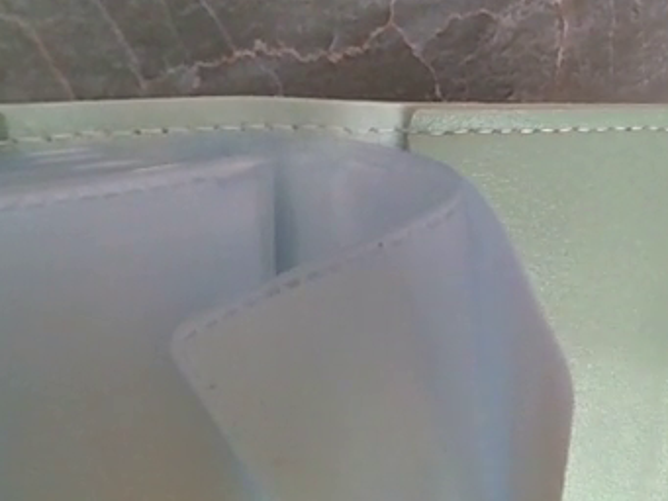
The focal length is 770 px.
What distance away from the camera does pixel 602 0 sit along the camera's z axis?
12.3 cm

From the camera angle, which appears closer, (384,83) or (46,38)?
(46,38)

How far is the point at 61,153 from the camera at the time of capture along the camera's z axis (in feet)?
0.274

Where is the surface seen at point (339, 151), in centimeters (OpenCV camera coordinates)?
(0.1, -1.2, 9.9)

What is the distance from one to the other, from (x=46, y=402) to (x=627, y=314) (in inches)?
3.25

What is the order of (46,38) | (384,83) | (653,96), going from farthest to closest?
(653,96), (384,83), (46,38)

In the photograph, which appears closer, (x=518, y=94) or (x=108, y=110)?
(x=108, y=110)

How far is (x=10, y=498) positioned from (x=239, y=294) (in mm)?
33

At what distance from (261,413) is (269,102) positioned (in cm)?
3.9

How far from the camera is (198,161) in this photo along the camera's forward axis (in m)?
0.090

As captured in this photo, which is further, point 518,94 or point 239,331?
point 518,94

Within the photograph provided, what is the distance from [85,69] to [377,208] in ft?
0.120

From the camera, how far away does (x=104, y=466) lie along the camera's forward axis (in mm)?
91

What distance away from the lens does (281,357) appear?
9.8 cm

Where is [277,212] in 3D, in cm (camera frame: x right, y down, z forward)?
(-0.7, -0.5, 9.7)

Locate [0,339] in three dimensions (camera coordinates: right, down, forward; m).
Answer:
(-0.033, 0.009, 0.083)

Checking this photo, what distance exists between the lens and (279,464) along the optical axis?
3.97 inches

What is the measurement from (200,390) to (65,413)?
0.051ft

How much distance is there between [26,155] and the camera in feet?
0.269

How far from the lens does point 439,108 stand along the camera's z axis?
108mm

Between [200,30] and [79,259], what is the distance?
0.028 metres

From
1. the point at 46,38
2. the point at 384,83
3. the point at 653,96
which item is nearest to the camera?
the point at 46,38

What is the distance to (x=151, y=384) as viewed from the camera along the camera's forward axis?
0.305 ft
